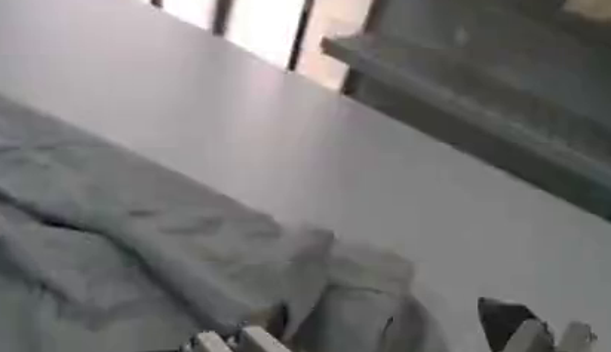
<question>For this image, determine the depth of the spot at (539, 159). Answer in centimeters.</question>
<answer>It's about 137.4 cm away.</answer>
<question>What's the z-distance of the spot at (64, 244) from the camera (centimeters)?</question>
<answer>Close to 28.8 cm.</answer>
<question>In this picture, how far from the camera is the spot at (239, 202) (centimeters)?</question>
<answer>Depth: 36.1 cm.</answer>
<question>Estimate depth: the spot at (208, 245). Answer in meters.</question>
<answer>Its depth is about 0.316 m.</answer>
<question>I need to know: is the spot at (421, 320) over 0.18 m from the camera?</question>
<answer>Yep.</answer>
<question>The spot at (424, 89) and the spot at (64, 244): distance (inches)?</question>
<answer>About 38.6 in apart.</answer>
